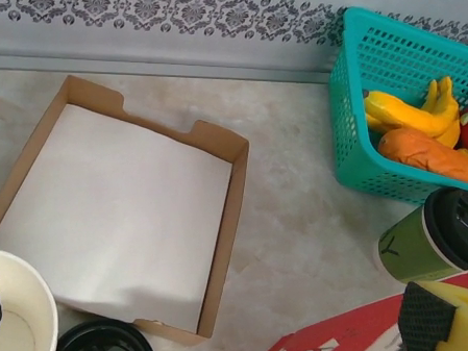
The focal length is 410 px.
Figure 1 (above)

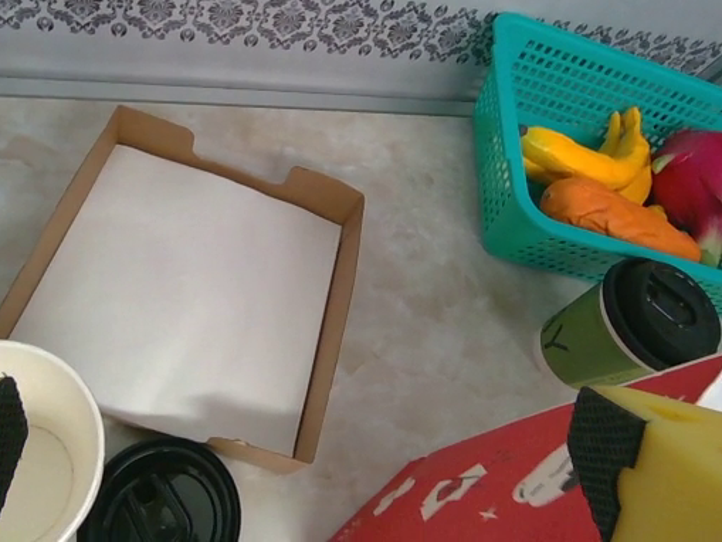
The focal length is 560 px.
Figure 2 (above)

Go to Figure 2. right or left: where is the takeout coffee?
right
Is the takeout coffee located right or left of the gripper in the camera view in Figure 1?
right
